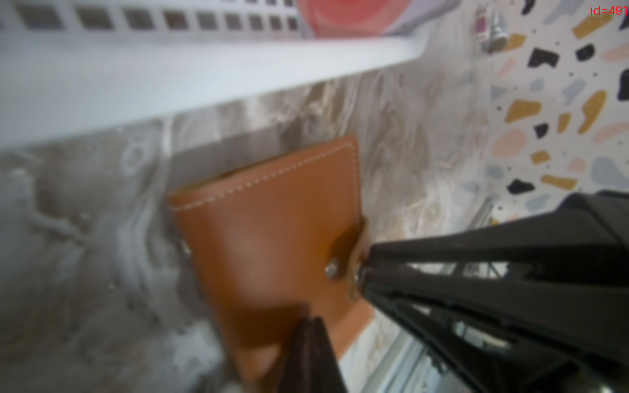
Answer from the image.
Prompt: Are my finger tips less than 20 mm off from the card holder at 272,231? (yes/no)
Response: no

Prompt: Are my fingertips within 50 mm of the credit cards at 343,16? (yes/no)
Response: no

